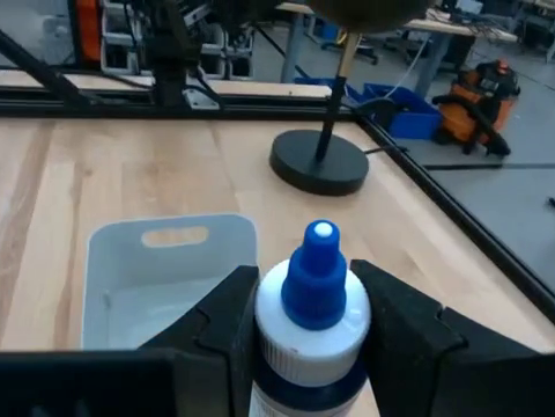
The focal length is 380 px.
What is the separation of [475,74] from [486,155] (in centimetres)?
59.3

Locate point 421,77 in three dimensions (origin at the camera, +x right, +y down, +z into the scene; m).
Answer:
(1.143, -1.044, 3.012)

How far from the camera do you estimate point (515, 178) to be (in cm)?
259.8

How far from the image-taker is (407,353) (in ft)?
0.231

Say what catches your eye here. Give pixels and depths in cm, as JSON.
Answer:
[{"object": "blue cap", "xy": [318, 278], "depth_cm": 7.7}]

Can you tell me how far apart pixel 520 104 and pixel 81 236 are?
461.3 centimetres

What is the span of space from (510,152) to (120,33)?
8.985ft

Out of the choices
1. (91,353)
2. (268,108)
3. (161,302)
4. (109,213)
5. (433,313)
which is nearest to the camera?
(91,353)

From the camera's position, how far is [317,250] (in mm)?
74

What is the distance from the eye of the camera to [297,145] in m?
0.584

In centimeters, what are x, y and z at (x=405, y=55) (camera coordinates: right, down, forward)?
(151.1, -181.5, 448.2)

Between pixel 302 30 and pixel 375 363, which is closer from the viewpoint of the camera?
pixel 375 363

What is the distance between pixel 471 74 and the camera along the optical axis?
8.842 feet

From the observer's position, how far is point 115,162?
1.666 ft

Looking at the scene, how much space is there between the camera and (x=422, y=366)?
65 mm

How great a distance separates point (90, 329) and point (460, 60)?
14.444 feet

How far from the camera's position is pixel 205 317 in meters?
0.070

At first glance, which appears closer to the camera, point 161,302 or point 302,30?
point 161,302
